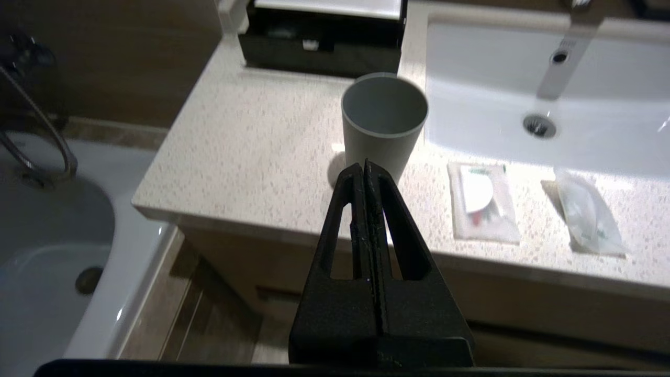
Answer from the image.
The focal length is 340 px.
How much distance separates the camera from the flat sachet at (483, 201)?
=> About 35.9 cm from the camera.
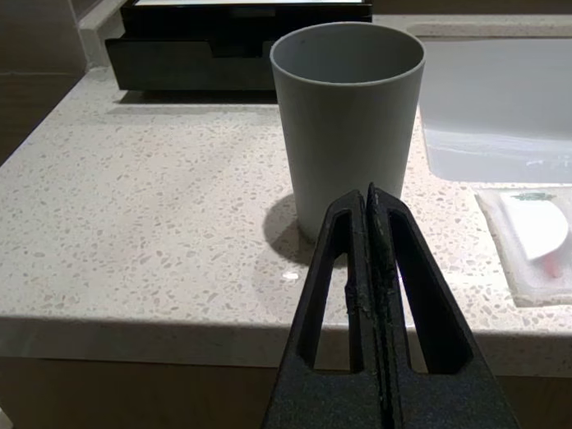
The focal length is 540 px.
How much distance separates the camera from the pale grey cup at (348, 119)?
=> About 24.4 cm from the camera.
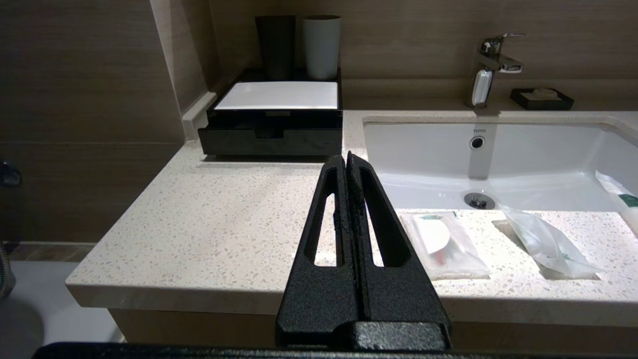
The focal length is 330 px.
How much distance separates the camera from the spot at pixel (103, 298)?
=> About 32.6 cm from the camera.
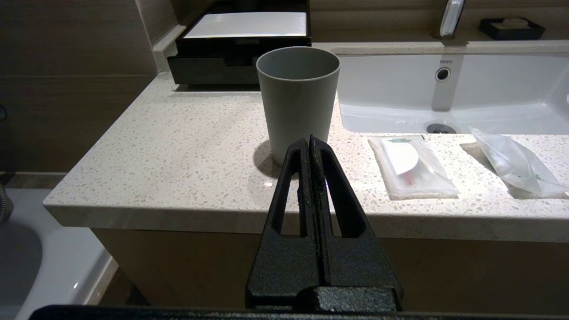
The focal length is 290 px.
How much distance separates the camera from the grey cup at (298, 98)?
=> About 24.1 cm from the camera.
